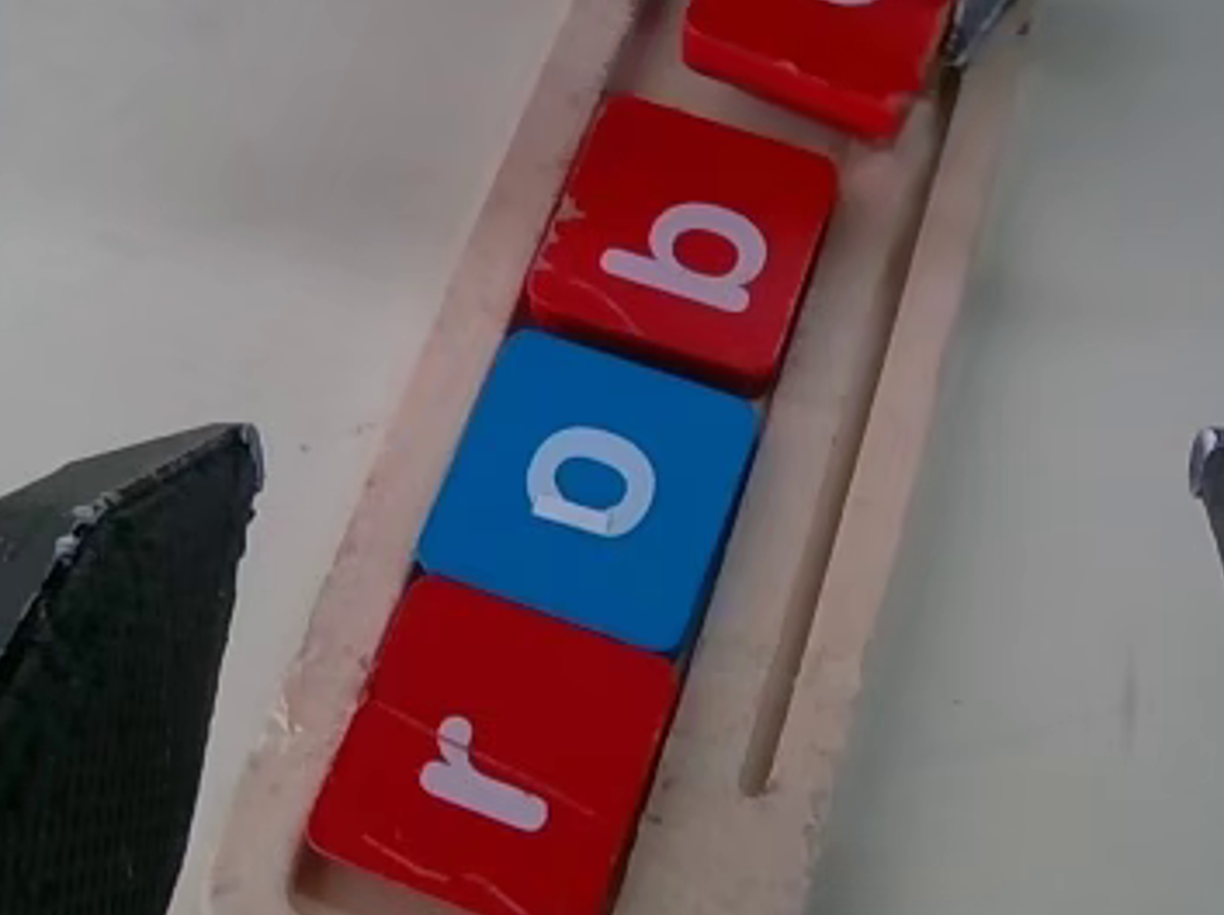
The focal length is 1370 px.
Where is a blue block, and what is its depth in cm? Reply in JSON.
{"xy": [587, 504], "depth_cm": 15.0}
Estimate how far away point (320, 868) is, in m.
0.138
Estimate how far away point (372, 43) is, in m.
0.188
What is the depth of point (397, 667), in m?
0.144
